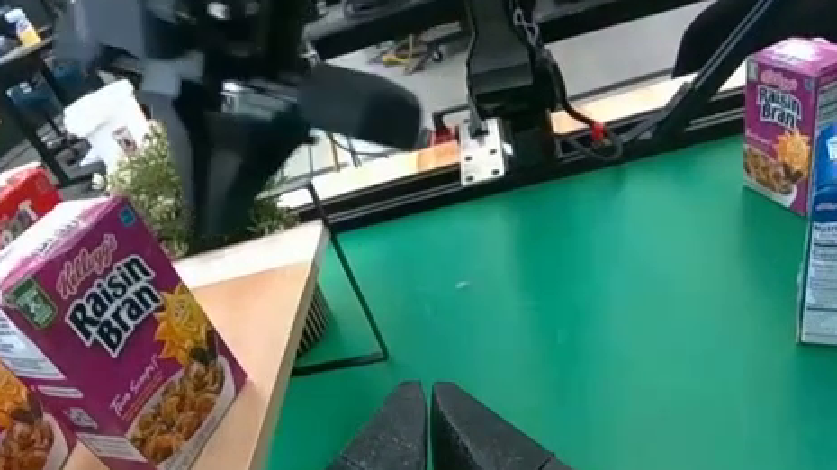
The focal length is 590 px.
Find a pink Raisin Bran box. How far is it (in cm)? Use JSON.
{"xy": [78, 307], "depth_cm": 23.7}
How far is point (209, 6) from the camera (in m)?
0.220
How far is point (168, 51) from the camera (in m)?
0.227
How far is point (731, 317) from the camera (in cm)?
42.3
